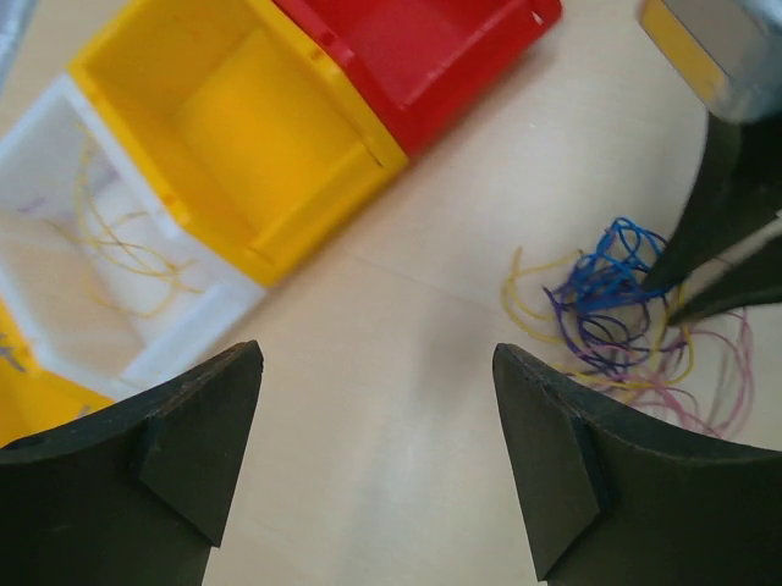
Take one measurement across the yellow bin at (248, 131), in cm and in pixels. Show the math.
Actual size ≈ 12.0 cm
Opposite edges: (154, 189), (315, 43)
Size in pixels = √((315 - 154)² + (189 - 43)²) = 217 px
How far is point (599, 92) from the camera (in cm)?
29.1
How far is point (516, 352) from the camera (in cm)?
13.4
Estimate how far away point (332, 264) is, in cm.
32.3
